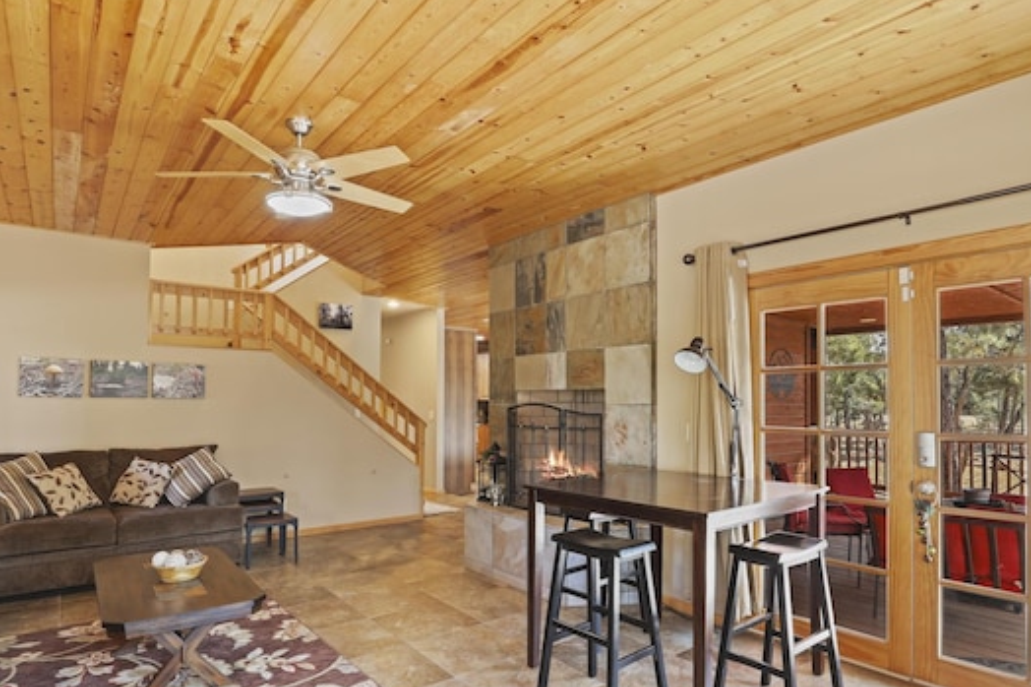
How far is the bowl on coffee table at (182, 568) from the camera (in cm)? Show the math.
Opposite edges: (150, 564), (208, 557)
Real size ≈ 29.3 cm
Size in pixels = √((208 - 150)² + (564 - 557)²) = 58 px
Focal length ≈ 610 px
Distance = focal length · real size / size in pixels = 610 · 29.3 / 58 = 308.2 cm
